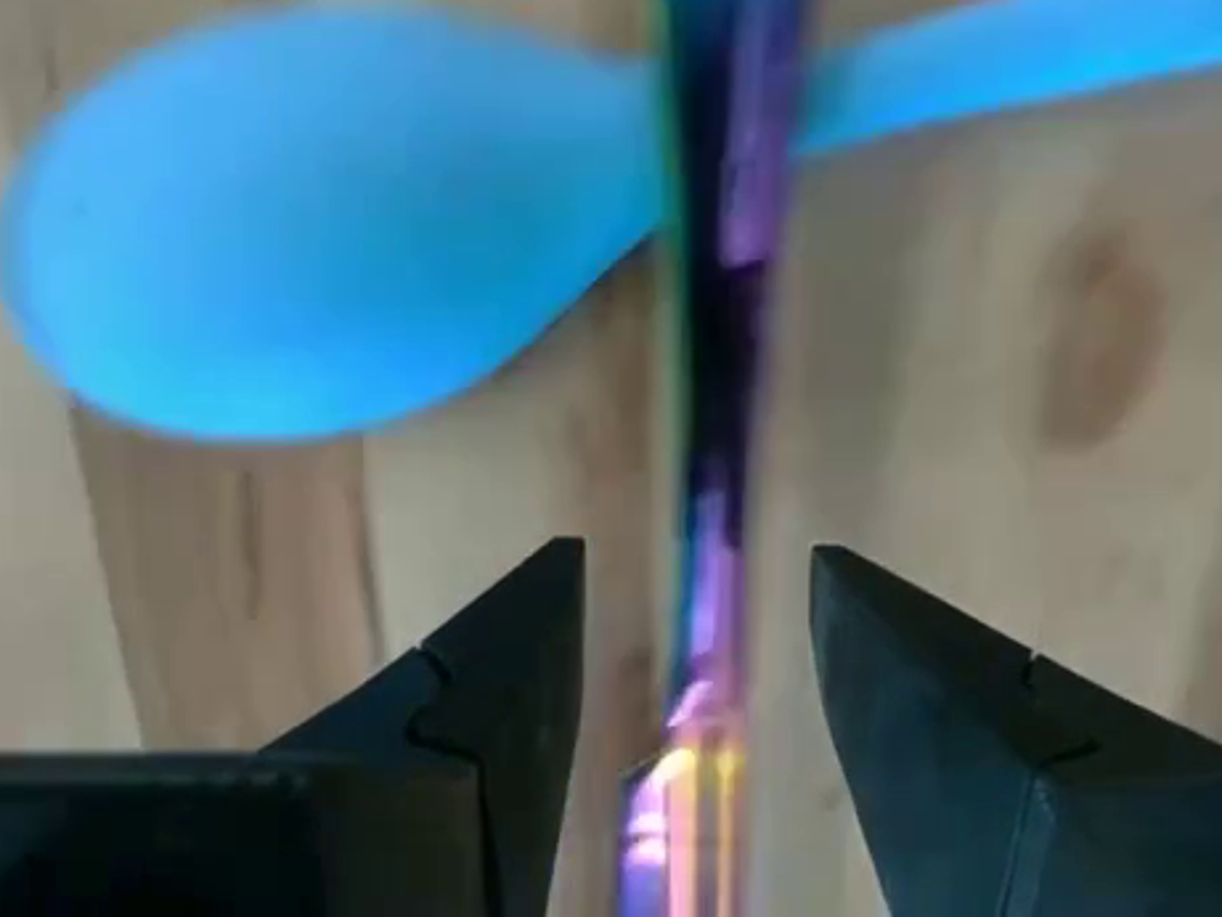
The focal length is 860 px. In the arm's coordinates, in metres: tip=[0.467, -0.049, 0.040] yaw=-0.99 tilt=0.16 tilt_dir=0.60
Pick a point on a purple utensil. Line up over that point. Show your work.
Purple utensil: pixel (717, 414)
Where the gripper would land: (691, 547)
Offset right in the image ≈ 0.003 m
Offset up in the image ≈ 0.022 m
Image right, in the arm's axes = (cos(yaw), sin(yaw)) = (cos(-0.99), sin(-0.99)) = (0.549, -0.836)
Image up, in the arm's axes = (-sin(yaw), cos(yaw)) = (0.836, 0.549)
Move = offset right · image right + offset up · image up = 0.003 · (0.549, -0.836) + 0.022 · (0.836, 0.549) = (0.020, 0.010) m
Goal = tip + move = (0.467, -0.049) + (0.020, 0.010) = (0.487, -0.039) m
Distance to move = √(0.020² + 0.010²) = 0.022 m
Lined up to begin with (within 0.02 m)? 0.022 ≥ 0.02, so no
